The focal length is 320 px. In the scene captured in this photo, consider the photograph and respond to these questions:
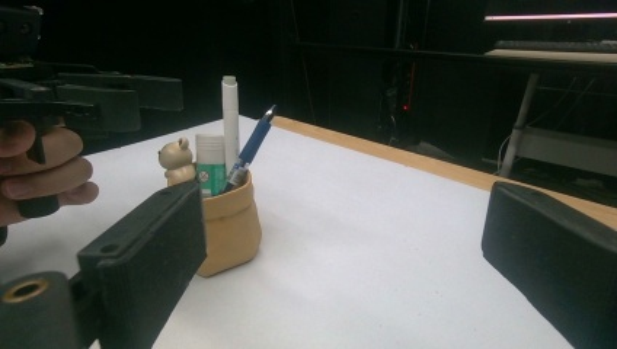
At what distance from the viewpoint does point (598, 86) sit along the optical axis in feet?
4.93

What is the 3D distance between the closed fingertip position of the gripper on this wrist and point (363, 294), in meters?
0.17

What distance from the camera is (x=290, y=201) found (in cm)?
37.8

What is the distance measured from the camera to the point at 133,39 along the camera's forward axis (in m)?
1.06

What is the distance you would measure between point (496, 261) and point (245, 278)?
218mm

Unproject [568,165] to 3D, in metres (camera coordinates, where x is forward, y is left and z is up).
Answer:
(1.447, -1.198, 0.043)

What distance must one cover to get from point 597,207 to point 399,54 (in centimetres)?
89.4

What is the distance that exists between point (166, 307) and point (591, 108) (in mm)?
2105

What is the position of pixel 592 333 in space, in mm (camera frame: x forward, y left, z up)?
(62, -56, -31)

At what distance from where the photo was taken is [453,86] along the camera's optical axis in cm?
179.7

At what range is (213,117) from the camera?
4.458ft

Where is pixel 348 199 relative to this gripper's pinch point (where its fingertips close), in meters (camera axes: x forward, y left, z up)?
(0.266, -0.039, -0.024)

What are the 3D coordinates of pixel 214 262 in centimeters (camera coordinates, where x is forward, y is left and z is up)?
(25.9, 7.7, -7.2)

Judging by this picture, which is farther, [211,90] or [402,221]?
[211,90]

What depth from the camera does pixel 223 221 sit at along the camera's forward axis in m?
0.25

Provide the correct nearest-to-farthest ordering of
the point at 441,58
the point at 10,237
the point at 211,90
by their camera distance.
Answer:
the point at 10,237, the point at 441,58, the point at 211,90

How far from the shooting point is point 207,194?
0.911ft

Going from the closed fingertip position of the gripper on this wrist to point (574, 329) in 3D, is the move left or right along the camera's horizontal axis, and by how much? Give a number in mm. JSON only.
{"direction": "right", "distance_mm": 46}

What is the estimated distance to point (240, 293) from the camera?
0.25m

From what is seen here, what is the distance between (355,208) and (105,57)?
3.417 feet

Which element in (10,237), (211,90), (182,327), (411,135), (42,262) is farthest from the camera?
(411,135)

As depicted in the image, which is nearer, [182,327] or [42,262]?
[182,327]

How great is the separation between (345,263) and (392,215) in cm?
9.6

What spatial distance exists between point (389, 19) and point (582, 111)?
116.1cm

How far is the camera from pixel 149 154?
502mm

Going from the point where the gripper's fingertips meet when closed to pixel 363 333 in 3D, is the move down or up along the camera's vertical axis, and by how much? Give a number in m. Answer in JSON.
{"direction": "down", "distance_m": 0.104}

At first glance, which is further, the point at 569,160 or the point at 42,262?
the point at 569,160
